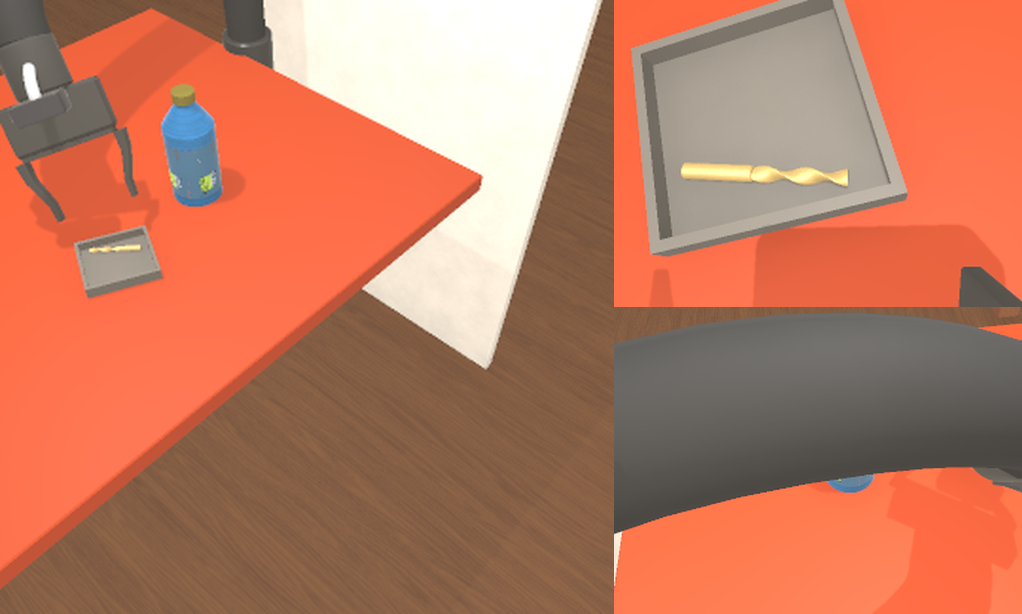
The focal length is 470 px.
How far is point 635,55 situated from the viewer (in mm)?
195

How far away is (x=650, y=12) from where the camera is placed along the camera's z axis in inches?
8.61

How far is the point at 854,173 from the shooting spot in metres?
0.182

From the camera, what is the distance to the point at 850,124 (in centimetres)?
18.8

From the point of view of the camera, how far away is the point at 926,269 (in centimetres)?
17.4

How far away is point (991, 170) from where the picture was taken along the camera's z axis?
180mm

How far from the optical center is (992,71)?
0.620 ft

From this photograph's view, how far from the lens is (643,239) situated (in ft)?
0.621

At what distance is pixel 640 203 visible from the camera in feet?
0.635
